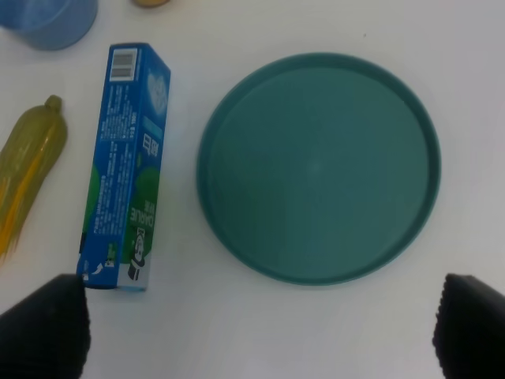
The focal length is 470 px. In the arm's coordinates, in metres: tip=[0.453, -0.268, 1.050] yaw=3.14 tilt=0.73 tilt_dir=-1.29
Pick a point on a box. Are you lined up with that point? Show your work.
Box: pixel (116, 240)
Where the gripper would land if lowered straight down: (346, 335)
Gap right in the image: about -0.193 m
Gap up in the image: about 0.083 m
Image right, in the arm's axes = (cos(yaw), sin(yaw)) = (cos(3.14), sin(3.14)) = (-1.000, 0.002)
Image up, in the arm's axes = (-sin(yaw), cos(yaw)) = (-0.002, -1.000)
Move = gap right * image right + gap up * image up = -0.193 * (-1.000, 0.002) + 0.083 * (-0.002, -1.000) = (0.193, -0.083) m
Goal = tip + move = (0.453, -0.268) + (0.193, -0.083) = (0.646, -0.351) m
Distance to move = sqrt(0.193^2 + (-0.083)^2) = 0.210 m
Lined up (within 0.02 m)? 0.210 >= 0.02, so no
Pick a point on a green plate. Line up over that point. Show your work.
Green plate: pixel (318, 175)
Where the gripper would land if lowered straight down: (346, 335)
Gap right in the image: about -0.015 m
Gap up in the image: about 0.144 m
Image right, in the arm's axes = (cos(yaw), sin(yaw)) = (cos(3.14), sin(3.14)) = (-1.000, 0.002)
Image up, in the arm's axes = (-sin(yaw), cos(yaw)) = (-0.002, -1.000)
Move = gap right * image right + gap up * image up = -0.015 * (-1.000, 0.002) + 0.144 * (-0.002, -1.000) = (0.015, -0.144) m
Goal = tip + move = (0.453, -0.268) + (0.015, -0.144) = (0.468, -0.412) m
Distance to move = sqrt(0.015^2 + (-0.144)^2) = 0.145 m
Lined up to begin with (within 0.02 m)? 0.145 >= 0.02, so no
